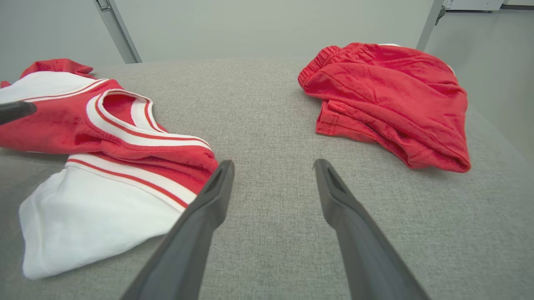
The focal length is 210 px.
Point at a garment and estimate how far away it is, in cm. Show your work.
Location: (390, 92)
Endpoints: (305, 67), (464, 127)
Size in pixels = √((464 − 305)² + (127 − 67)²) = 170 px
Physical size ≈ 16.2 cm
Depth = focal length × physical size / size in pixels = 210 × 16.2 / 170 = 20.0 cm
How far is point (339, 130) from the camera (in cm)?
20.4
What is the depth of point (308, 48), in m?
0.65
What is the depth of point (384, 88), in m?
0.20
